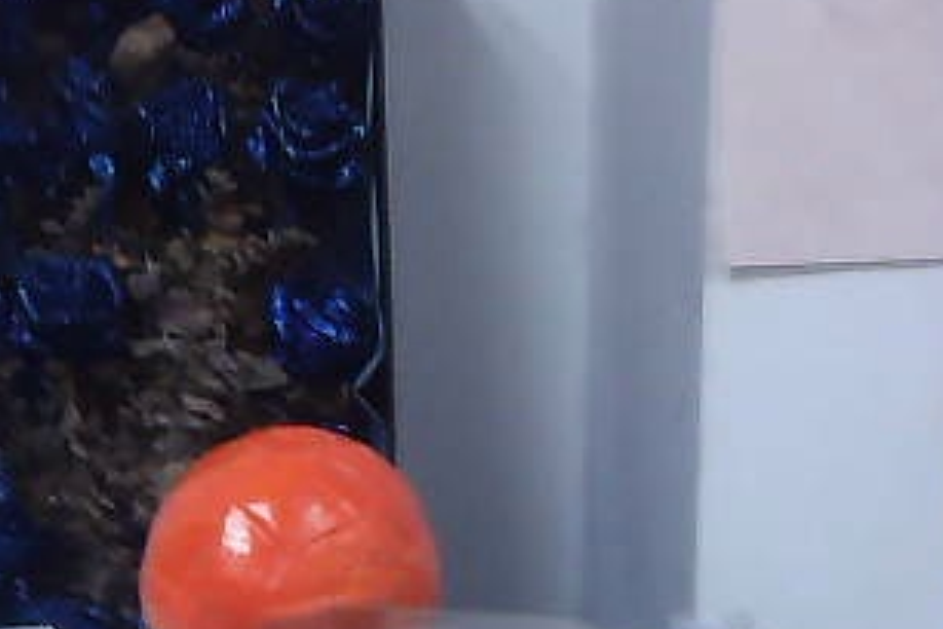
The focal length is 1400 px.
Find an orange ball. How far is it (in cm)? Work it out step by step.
Pixel: (294, 559)
Edge pixels: (140, 592), (415, 492)
Span in the image = √((415 - 140)² + (592 - 492)²) = 293 px
Real span ≈ 7.5 cm
Depth = focal length · real span / span in the image = 1400 · 7.5 / 293 = 35.8 cm
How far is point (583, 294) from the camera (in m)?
0.726
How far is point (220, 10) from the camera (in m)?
0.636
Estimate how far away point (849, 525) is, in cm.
55.0
